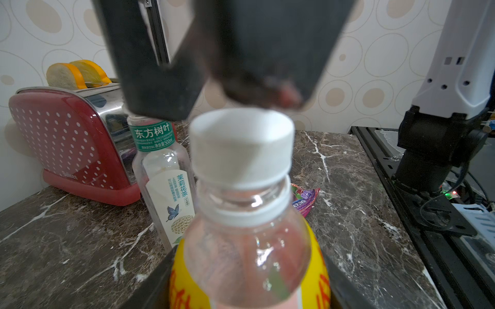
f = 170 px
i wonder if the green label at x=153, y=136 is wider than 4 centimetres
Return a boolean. False
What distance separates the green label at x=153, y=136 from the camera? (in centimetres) 17.9 centimetres
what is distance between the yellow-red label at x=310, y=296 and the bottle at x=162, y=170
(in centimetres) 17.2 centimetres
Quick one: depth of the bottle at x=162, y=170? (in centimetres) 18.8 centimetres
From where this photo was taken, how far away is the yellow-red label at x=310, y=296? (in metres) 0.065 metres
